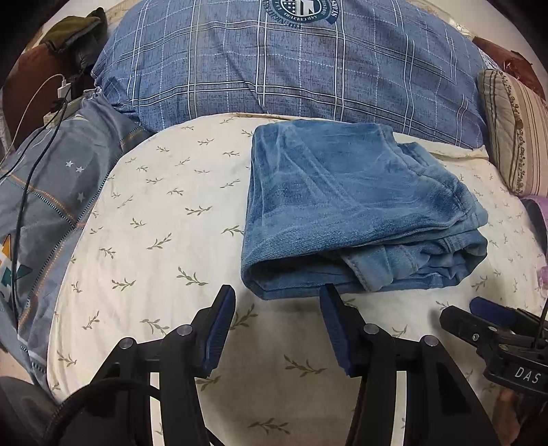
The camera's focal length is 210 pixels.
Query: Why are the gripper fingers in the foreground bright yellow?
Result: They aren't yellow; the gripper fingers are black.
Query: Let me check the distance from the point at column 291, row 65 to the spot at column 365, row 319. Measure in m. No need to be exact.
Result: 0.50
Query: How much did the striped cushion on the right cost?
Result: I can't tell its price from the photo.
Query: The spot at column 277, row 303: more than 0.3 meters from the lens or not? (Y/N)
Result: N.
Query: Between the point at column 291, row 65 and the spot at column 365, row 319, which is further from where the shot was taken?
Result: point at column 291, row 65
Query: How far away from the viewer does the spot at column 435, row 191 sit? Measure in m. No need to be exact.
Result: 0.14
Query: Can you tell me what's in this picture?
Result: A folded piece of blue denim-like fabric lies on a cream surface with a small leafy print, with more blue fabric and a striped cushion around it and black gripper parts in the foreground.
